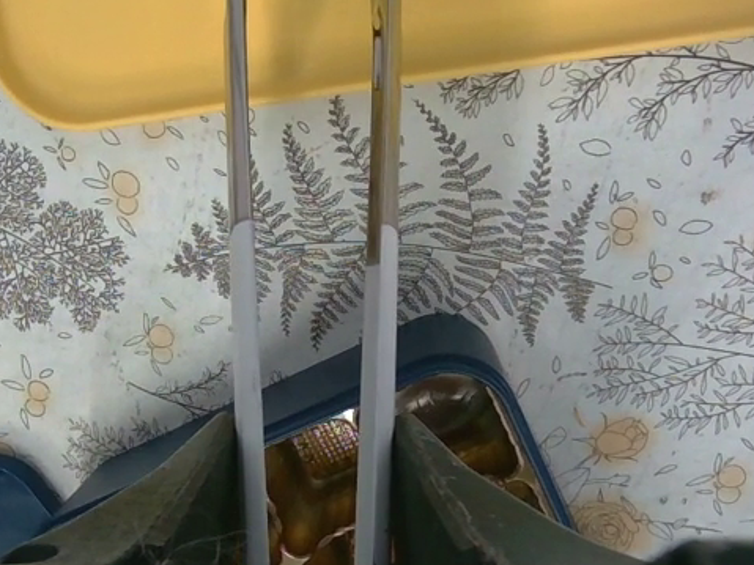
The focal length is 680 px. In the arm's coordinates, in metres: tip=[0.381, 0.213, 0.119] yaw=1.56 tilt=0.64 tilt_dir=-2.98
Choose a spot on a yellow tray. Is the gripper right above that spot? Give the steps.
Yellow tray: at (433, 24)
Going straight down, the gripper lands at: (355, 318)
Gap right in the picture ≈ 0.026 m
Gap up in the picture ≈ 0.102 m
Picture right, in the arm's axes = (cos(yaw), sin(yaw)) = (cos(1.56), sin(1.56)) = (0.011, 1.000)
Picture up, in the arm's axes = (-sin(yaw), cos(yaw)) = (-1.000, 0.011)
Move = gap right · picture right + gap up · picture up = 0.026 · (0.011, 1.000) + 0.102 · (-1.000, 0.011) = (-0.102, 0.027) m
Goal = tip + move = (0.381, 0.213) + (-0.102, 0.027) = (0.279, 0.240) m
Length of the move = √((-0.102)² + 0.027²) = 0.106 m
Lined up (within 0.02 m)? 0.106 ≥ 0.02, so no
